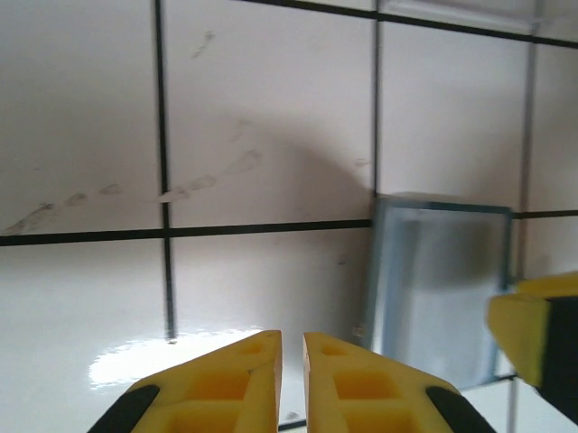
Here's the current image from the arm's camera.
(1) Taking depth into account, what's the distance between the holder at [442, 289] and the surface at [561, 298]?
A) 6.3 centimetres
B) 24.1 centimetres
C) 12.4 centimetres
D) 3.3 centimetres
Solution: A
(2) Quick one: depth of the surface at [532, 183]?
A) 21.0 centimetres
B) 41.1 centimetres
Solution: A
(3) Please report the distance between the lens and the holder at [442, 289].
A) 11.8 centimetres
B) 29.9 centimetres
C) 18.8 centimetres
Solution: C
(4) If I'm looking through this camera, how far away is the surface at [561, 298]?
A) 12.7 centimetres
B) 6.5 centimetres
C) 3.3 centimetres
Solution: A
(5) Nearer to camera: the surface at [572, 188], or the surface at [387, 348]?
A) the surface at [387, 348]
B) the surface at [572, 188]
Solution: A
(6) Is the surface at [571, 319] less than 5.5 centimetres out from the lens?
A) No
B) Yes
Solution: A
